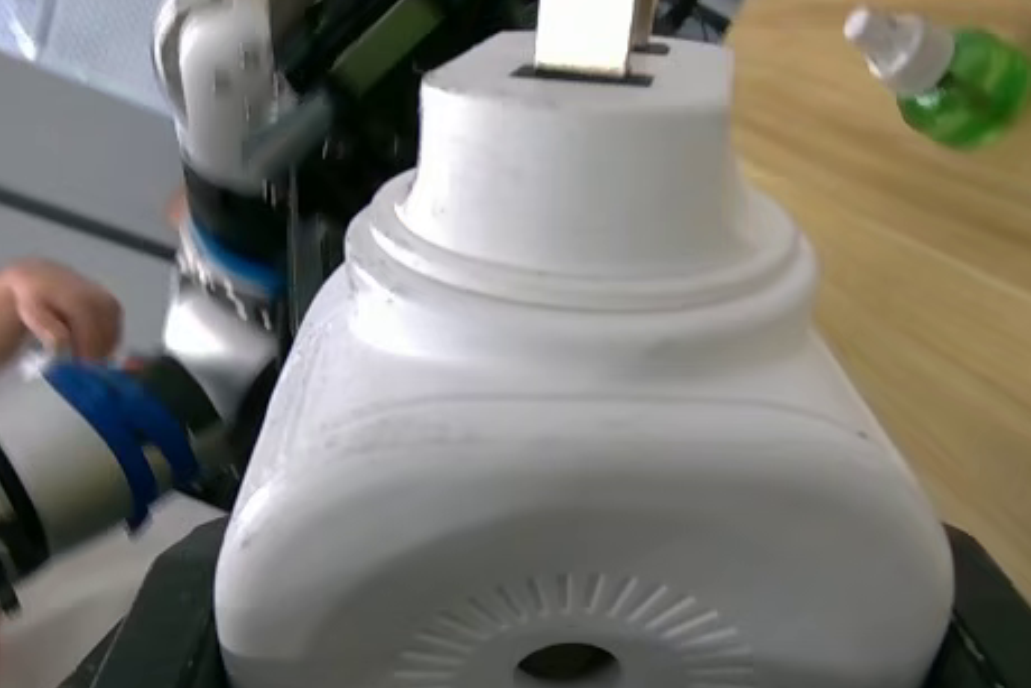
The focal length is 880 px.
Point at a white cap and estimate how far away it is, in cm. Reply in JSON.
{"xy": [906, 48], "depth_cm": 35.1}
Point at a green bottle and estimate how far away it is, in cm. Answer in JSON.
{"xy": [962, 81], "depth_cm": 35.7}
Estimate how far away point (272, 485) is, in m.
0.062
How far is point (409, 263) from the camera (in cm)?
6.5
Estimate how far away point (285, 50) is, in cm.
15.9
